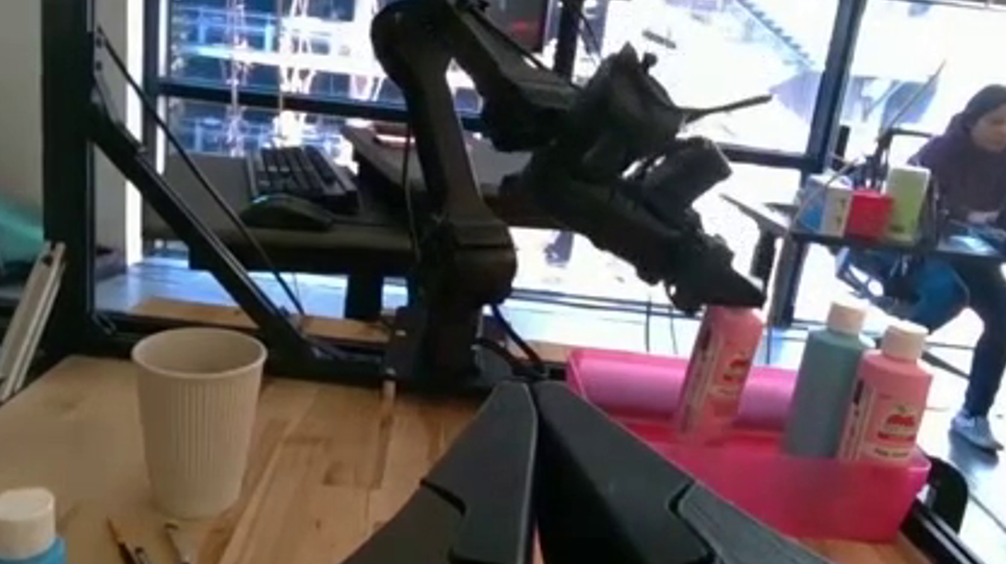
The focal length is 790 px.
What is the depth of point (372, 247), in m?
1.018
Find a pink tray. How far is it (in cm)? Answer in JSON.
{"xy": [821, 497], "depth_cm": 56.5}
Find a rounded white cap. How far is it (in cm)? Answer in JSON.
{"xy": [22, 509], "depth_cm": 33.9}
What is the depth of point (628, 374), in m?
0.729
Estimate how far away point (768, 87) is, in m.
3.504
